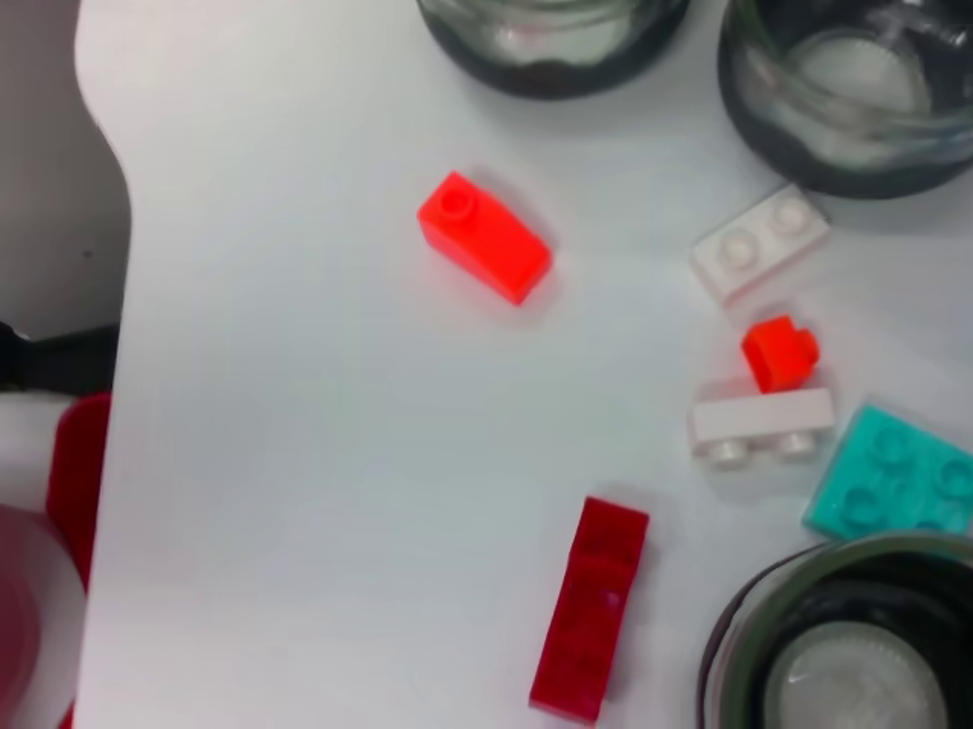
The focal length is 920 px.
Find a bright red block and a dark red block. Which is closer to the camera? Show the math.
Bright red block: pixel (487, 236), depth ≈ 24.2 cm
Dark red block: pixel (590, 629), depth ≈ 21.6 cm
Comparison: 21.6 < 24.2
Closer to the camera: dark red block
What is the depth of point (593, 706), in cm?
21.0
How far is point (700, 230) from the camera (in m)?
0.250
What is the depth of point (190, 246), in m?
0.260
